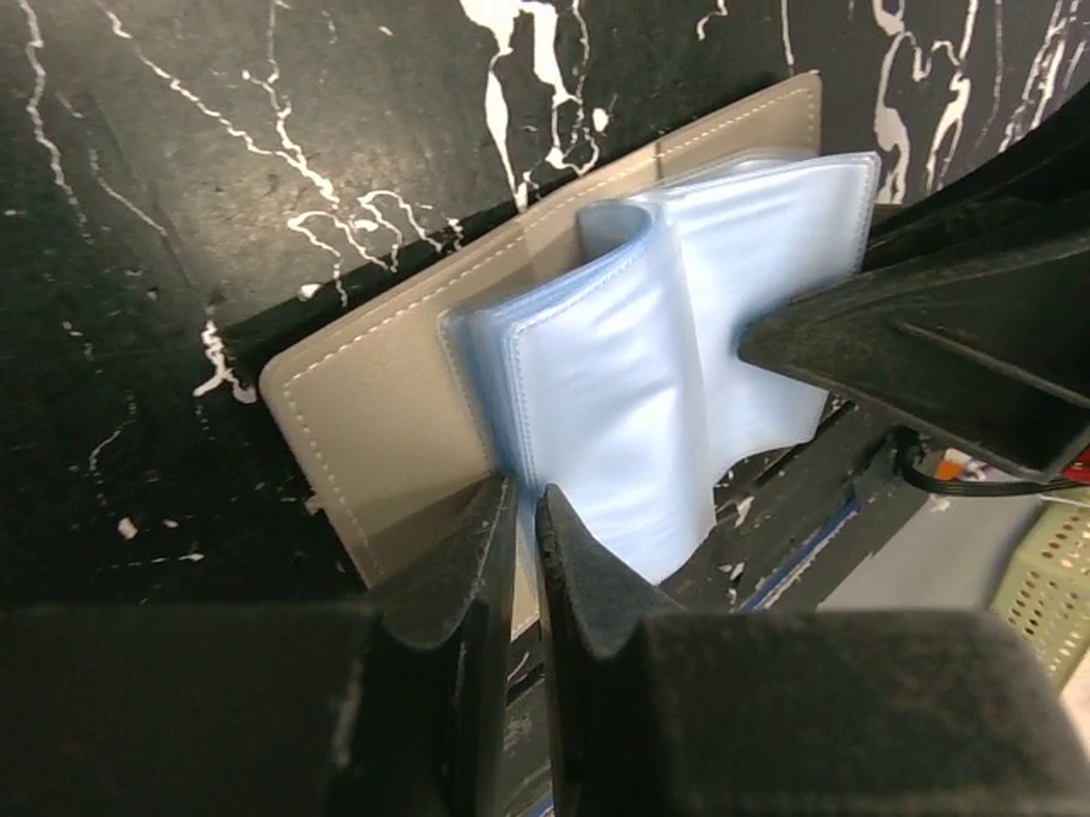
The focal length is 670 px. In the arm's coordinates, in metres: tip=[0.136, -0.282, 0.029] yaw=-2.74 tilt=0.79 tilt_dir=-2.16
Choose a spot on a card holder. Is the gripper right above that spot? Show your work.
Card holder: at (365, 399)
Where the gripper would land: (486, 471)
Offset right in the picture ≈ -0.031 m
Offset up in the picture ≈ 0.030 m
Picture right, in the arm's axes = (cos(yaw), sin(yaw)) = (cos(-2.74), sin(-2.74)) = (-0.920, -0.391)
Picture up, in the arm's axes = (-sin(yaw), cos(yaw)) = (0.391, -0.920)
Move = offset right × picture right + offset up × picture up = -0.031 × (-0.920, -0.391) + 0.030 × (0.391, -0.920) = (0.040, -0.015) m
Target = tip + move = (0.136, -0.282) + (0.040, -0.015) = (0.176, -0.297) m
Length of the move = √(0.040² + (-0.015)²) = 0.043 m
Lined up (within 0.02 m)? 0.043 ≥ 0.02, so no
